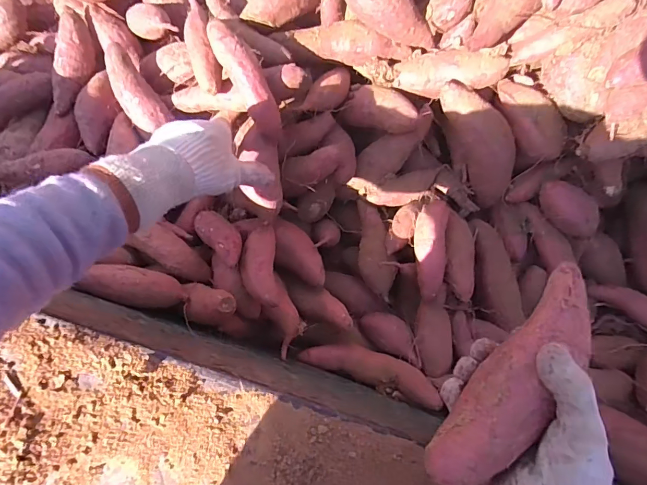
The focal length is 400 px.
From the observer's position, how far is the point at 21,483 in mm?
303

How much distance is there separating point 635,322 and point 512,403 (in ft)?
1.268

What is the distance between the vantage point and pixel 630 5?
43.0 centimetres

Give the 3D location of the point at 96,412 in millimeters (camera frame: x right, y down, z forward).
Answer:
(-177, 133, 316)

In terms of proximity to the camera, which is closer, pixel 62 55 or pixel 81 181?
pixel 81 181

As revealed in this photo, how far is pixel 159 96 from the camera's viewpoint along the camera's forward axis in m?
0.525

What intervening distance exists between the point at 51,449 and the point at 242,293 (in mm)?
225

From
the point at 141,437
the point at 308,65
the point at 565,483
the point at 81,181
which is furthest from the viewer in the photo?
the point at 308,65

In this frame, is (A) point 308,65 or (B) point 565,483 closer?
(B) point 565,483

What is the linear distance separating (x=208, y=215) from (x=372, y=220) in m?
0.218

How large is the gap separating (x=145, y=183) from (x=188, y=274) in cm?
20.3

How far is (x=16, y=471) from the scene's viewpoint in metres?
0.302

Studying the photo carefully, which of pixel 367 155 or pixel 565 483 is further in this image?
pixel 367 155

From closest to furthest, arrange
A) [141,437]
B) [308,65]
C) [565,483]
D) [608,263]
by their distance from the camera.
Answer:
[565,483] → [141,437] → [308,65] → [608,263]

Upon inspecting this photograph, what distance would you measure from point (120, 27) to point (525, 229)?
63.3cm

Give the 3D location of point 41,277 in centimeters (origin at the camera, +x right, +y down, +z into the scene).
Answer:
(-18.5, 2.3, 26.5)

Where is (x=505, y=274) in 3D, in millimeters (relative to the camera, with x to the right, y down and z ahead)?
(243, 43, 539)

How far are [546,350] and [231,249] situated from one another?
325mm

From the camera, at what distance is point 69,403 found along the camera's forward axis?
31.5 cm

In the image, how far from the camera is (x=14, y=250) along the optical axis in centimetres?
24.9

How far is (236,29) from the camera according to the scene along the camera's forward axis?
18.87 inches

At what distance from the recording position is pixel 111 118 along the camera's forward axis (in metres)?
0.543

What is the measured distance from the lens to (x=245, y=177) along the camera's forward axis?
1.347ft
